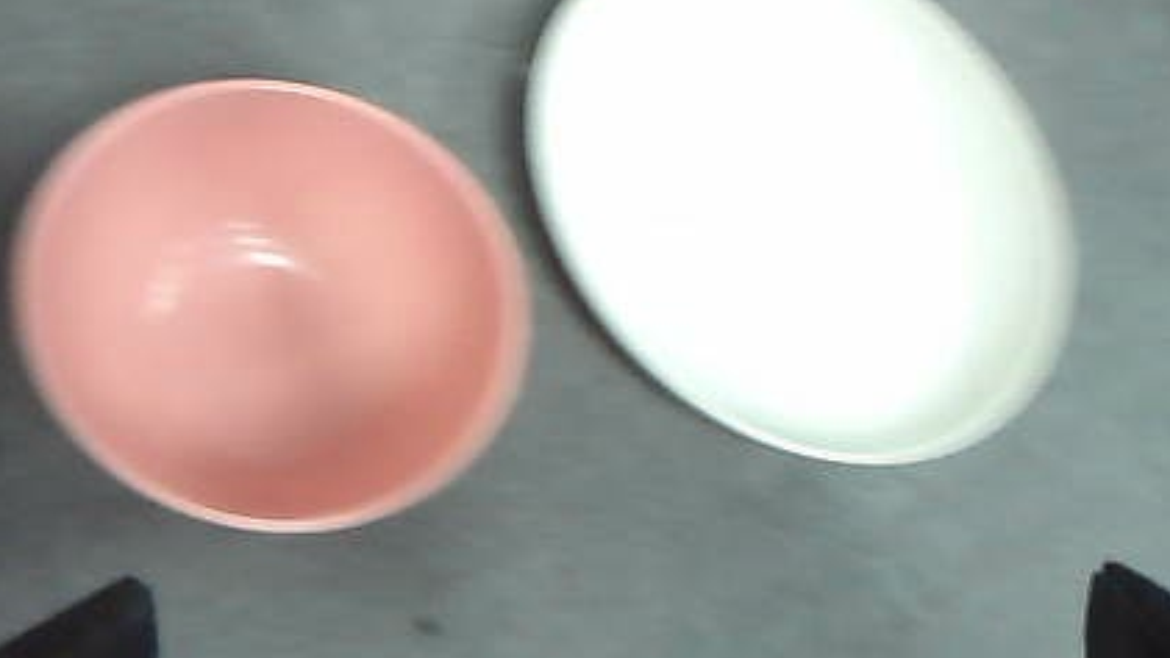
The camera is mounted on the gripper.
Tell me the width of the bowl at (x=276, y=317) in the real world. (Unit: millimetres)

Around 129 millimetres, I'd say.

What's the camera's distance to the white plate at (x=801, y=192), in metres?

It's about 0.45 metres away.

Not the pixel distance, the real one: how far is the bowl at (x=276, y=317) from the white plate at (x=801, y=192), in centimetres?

I'd say 19 centimetres.

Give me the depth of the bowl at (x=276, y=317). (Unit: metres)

Looks like 0.37 metres.

